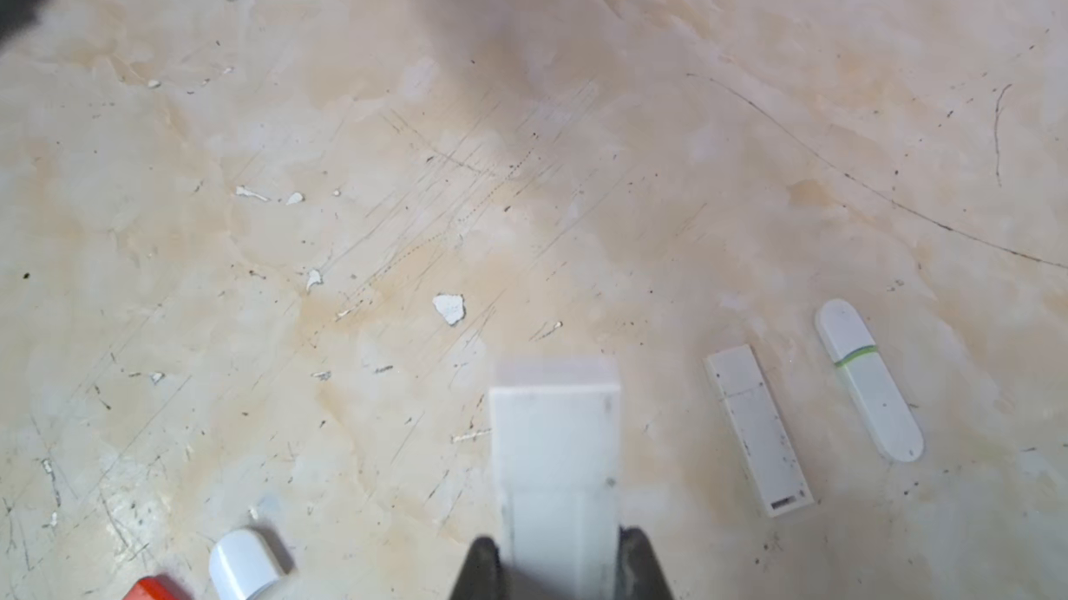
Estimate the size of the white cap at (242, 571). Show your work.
Physical size: about 2.0 cm
Endpoints: (223, 536), (255, 594)
Size in pixels = sqrt((255 - 223)^2 + (594 - 536)^2) = 66 px
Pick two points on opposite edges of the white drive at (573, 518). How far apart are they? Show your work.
Physical size: about 1.7 cm
Endpoints: (503, 522), (618, 517)
Size in pixels = sqrt((618 - 503)^2 + (522 - 517)^2) = 115 px
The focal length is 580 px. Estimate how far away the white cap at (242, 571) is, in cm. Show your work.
Depth = focal length * physical size / size in pixels = 580 * 2.0 / 66 = 17.6 cm
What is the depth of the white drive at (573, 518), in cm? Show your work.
Depth = focal length * physical size / size in pixels = 580 * 1.7 / 115 = 8.6 cm
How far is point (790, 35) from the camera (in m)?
0.304
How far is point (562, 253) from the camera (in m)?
0.246
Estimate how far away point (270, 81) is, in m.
0.268
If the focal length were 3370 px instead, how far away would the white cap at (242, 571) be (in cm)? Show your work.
Depth = focal length * physical size / size in pixels = 3370 * 2.0 / 66 = 102.1 cm
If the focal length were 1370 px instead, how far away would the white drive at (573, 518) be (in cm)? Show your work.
Depth = focal length * physical size / size in pixels = 1370 * 1.7 / 115 = 20.3 cm
